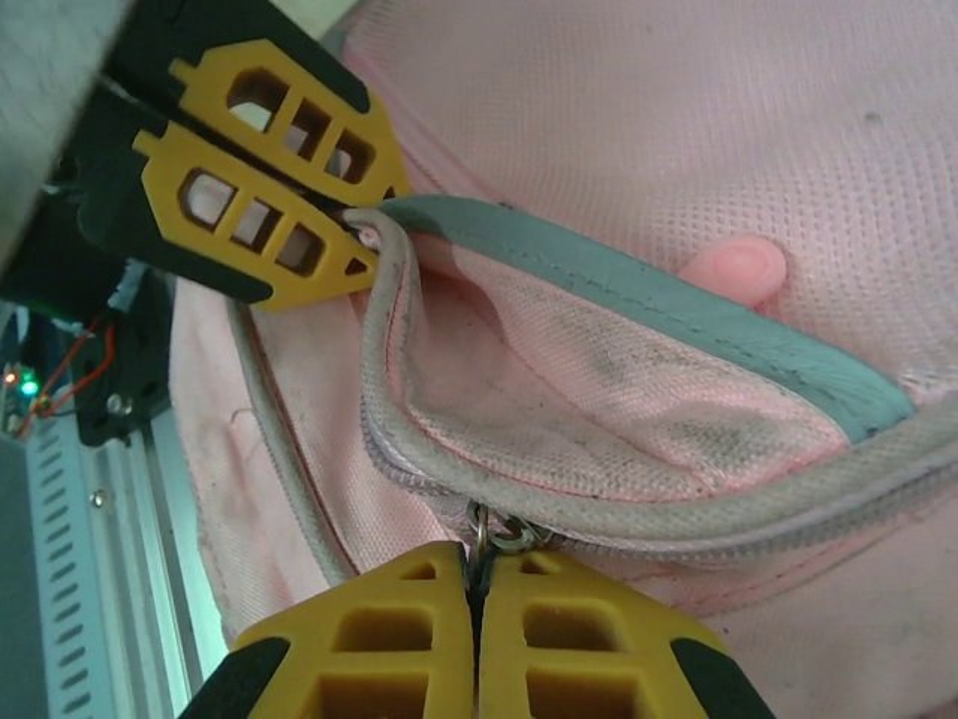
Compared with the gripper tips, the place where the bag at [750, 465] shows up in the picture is higher.
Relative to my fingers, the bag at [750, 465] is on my right.
